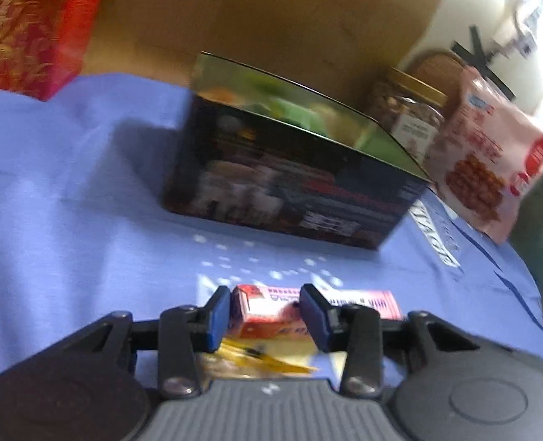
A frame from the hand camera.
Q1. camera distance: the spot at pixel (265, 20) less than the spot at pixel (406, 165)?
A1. Nope

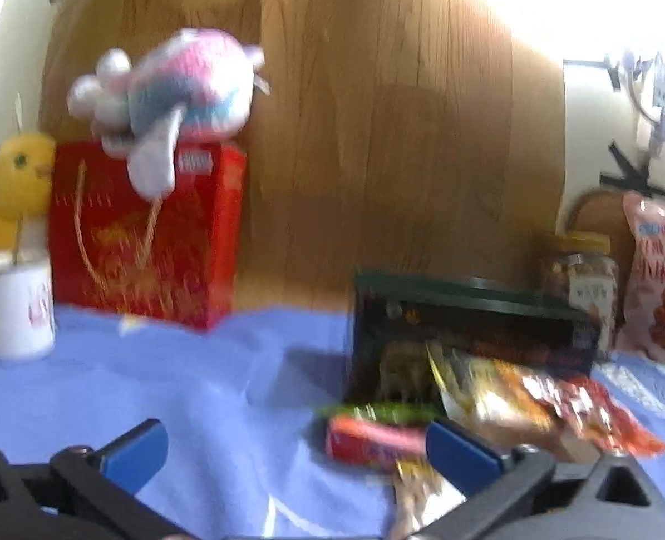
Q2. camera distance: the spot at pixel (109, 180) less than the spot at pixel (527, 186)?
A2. Yep

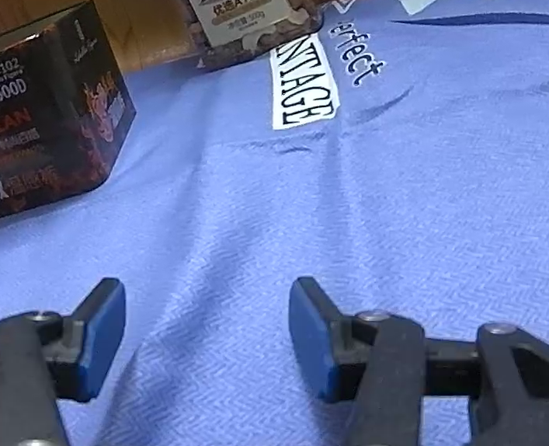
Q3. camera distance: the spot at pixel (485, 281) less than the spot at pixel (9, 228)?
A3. Yep

